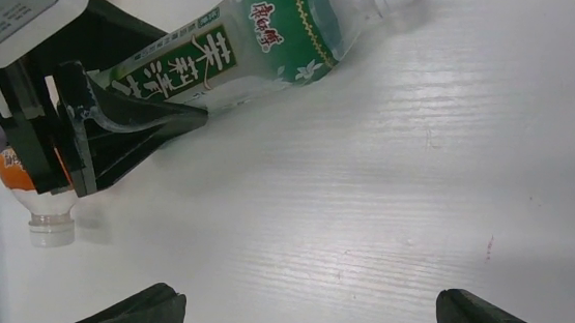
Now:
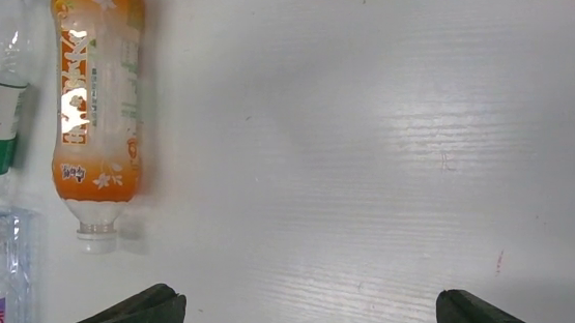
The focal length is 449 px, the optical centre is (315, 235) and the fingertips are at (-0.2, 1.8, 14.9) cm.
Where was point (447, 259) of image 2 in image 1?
[433, 245]
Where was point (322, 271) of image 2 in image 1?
[299, 260]
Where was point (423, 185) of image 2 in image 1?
[406, 165]
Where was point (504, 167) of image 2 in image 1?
[494, 143]
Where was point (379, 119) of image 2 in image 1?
[355, 92]
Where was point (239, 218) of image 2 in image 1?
[208, 205]
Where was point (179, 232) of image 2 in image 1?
[143, 220]
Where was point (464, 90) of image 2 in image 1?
[450, 57]
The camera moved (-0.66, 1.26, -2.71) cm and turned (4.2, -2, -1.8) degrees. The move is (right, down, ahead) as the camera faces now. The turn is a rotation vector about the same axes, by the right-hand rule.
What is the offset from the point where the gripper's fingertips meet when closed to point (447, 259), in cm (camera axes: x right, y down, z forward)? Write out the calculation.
Same point in image 1: (433, 245)
Lens distortion: small
Without the rotation = (433, 245) rotated by (-4.2, 2, 1.8) degrees = (450, 282)
Parallax in y = 282 - 259 = 23 px
Pixels from centre = 282 - 235 = 47 px
Depth = (focal length × move down - pixels from centre × move ahead) / parallax = (449 × 1.26 - 47 × (-2.71)) / 23 = (565.74 - (-127.37)) / 23 = 693.11 / 23 = 30.1 cm
Right of the camera = (x - centre x) × depth / focal length = (447 - 315) × 30.1 / 449 = 8.8 cm
Down from the camera = (y - centre y) × depth / focal length = (259 - 235) × 30.1 / 449 = 1.6 cm
From the fingertips = (right, down, depth) - fingertips = (8.8, 1.6, 30.1) - (-0.2, 1.8, 14.9) = (9.0, -0.2, 15.2) cm
Would closing now pinch that exact spot? no
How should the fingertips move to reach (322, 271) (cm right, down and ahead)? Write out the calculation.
Same point in image 1: (299, 260)
Lens distortion: small
Without the rotation = (299, 260) rotated by (-4.2, 2, 1.8) degrees = (313, 293)
Parallax in y = 293 - 271 = 22 px
Pixels from centre = 293 - 235 = 58 px
Depth = (focal length × move down - pixels from centre × move ahead) / parallax = (449 × 1.26 - 58 × (-2.71)) / 22 = (565.74 - (-157.18)) / 22 = 722.92 / 22 = 32.9 cm
Right of the camera = (x - centre x) × depth / focal length = (322 - 315) × 32.9 / 449 = 0.5 cm
Down from the camera = (y - centre y) × depth / focal length = (271 - 235) × 32.9 / 449 = 2.6 cm
From the fingertips = (right, down, depth) - fingertips = (0.5, 2.6, 32.9) - (-0.2, 1.8, 14.9) = (0.7, 0.8, 18.0) cm
Would closing now pinch that exact spot? no
